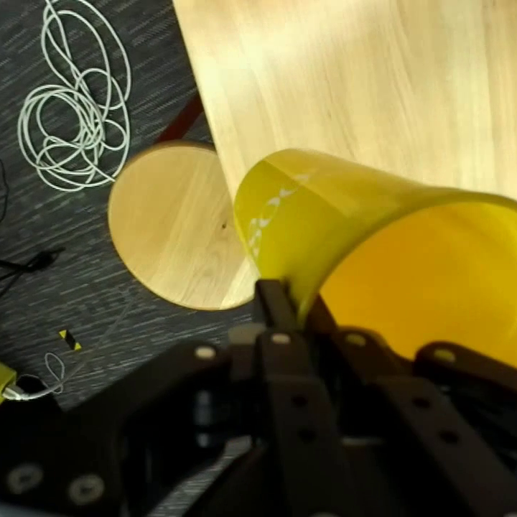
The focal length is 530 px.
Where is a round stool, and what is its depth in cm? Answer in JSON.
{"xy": [172, 222], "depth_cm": 94.7}
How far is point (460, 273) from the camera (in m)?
0.200
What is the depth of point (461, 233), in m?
0.200
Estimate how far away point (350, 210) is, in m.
0.158
